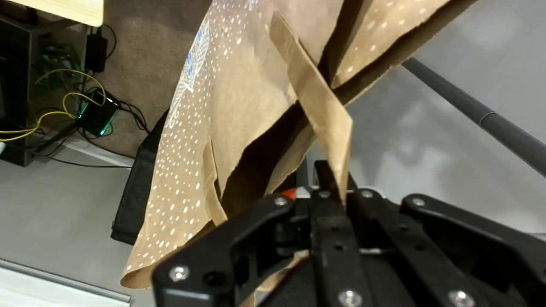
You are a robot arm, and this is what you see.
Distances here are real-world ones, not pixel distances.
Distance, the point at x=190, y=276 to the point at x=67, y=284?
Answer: 1.56 metres.
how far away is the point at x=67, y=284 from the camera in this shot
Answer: 1.30 metres.
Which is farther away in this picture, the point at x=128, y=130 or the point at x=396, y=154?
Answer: The point at x=128, y=130.
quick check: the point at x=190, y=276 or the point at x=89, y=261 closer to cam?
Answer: The point at x=190, y=276.
